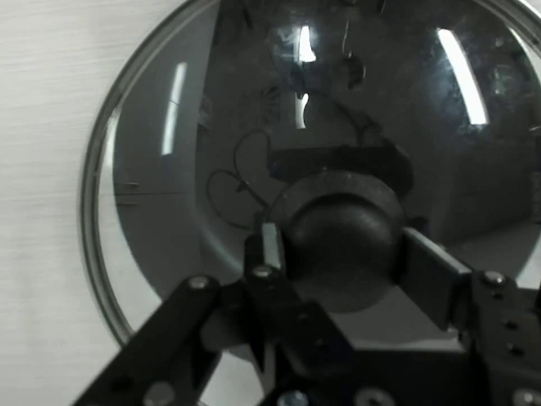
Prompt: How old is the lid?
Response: The photo can't show how old the lid is.

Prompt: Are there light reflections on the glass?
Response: Yes, bright streaks of light are reflected on the glass.

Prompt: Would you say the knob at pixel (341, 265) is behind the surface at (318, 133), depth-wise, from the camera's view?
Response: No

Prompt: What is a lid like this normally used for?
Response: Covering a pot or pan

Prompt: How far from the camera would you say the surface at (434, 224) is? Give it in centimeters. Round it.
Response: That's 20 cm.

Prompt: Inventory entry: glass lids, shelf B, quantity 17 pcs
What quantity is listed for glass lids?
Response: 17 pcs

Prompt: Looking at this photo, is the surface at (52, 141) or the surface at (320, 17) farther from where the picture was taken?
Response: I think the surface at (52, 141).

